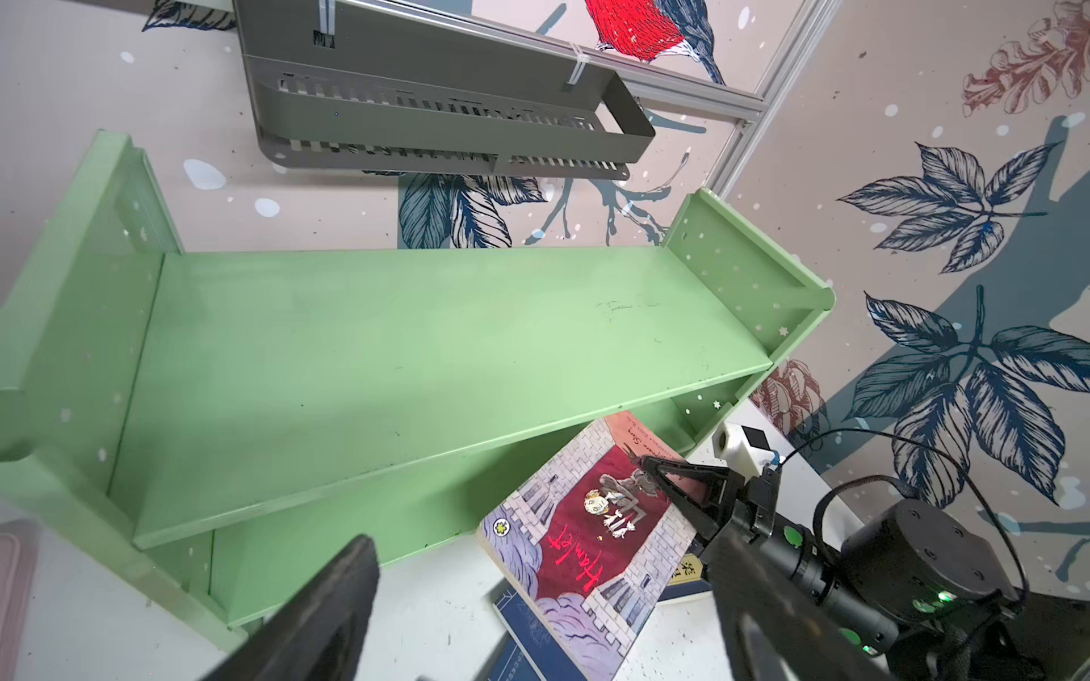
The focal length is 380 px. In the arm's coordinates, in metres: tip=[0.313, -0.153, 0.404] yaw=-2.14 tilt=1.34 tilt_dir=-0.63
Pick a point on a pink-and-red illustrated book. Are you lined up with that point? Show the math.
Pink-and-red illustrated book: at (589, 542)
Going straight down, the gripper lands at: (468, 662)
Offset right in the picture ≈ 0.097 m
Offset up in the picture ≈ 0.091 m
Picture right, in the arm's axes = (cos(yaw), sin(yaw)) = (cos(-2.14), sin(-2.14)) = (-0.539, -0.842)
Picture up, in the arm's axes = (-sin(yaw), cos(yaw)) = (0.842, -0.539)
Move = offset right × picture right + offset up × picture up = 0.097 × (-0.539, -0.842) + 0.091 × (0.842, -0.539) = (0.024, -0.131) m
New position = tip + move = (0.313, -0.153) + (0.024, -0.131) = (0.337, -0.284) m
Length of the move = √(0.024² + (-0.131)²) = 0.133 m
Lined up (within 0.02 m)? 0.133 ≥ 0.02, so no
